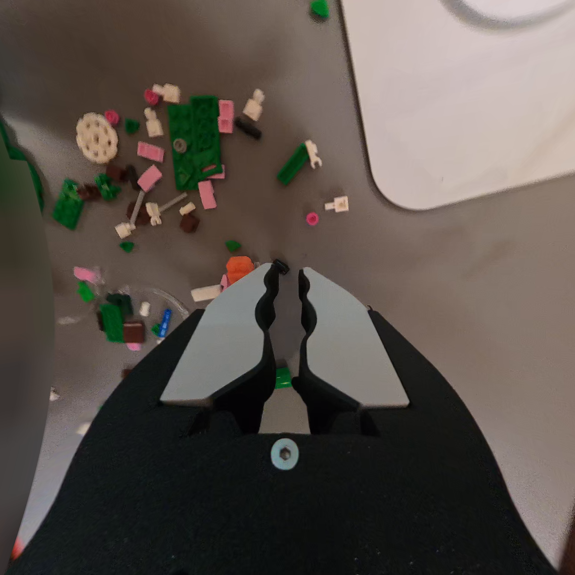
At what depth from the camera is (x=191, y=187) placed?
0.520 ft

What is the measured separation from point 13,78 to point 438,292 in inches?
12.28

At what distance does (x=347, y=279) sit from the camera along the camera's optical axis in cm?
16.4

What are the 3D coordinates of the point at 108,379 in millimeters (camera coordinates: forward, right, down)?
(216, -161, 83)

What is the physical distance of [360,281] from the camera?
0.163 meters

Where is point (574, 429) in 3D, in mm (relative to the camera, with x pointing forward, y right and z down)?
(169, 200, 100)

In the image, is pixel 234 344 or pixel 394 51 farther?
pixel 394 51

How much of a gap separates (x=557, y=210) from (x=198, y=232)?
0.217m

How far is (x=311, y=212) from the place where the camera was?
0.510 feet

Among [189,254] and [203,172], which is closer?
[203,172]

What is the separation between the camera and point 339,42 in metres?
0.129

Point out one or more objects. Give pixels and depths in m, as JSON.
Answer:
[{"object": "long green plate", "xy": [194, 141], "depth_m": 0.149}, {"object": "white round plate", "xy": [96, 138], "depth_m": 0.160}]

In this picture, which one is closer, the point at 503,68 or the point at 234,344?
the point at 234,344

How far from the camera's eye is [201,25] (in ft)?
0.447

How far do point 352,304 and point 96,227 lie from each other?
7.64 inches

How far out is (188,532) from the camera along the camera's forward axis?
40 millimetres

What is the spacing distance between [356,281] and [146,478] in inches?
5.69

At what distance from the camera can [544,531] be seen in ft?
0.636
